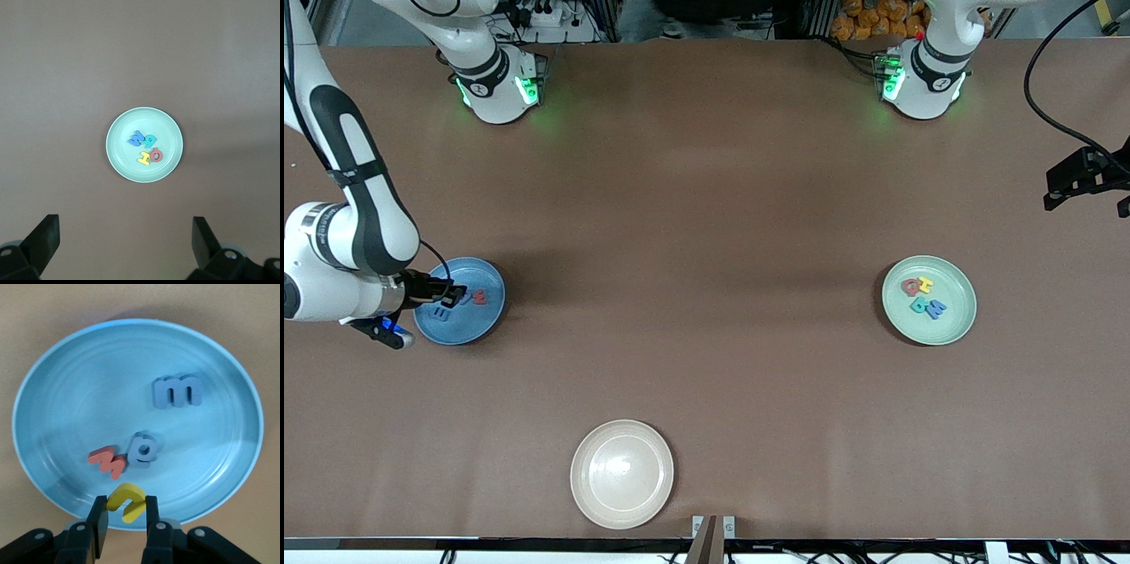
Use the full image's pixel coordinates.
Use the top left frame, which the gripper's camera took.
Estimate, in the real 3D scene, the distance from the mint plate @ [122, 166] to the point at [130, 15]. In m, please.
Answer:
0.387 meters.
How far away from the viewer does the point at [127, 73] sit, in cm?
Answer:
59.0 centimeters.
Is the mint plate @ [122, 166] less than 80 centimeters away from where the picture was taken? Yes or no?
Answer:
Yes.
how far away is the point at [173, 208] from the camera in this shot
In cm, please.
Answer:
64.0 centimeters.
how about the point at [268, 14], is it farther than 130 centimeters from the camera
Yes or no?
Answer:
No.
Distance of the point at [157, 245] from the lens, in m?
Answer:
0.656 meters.
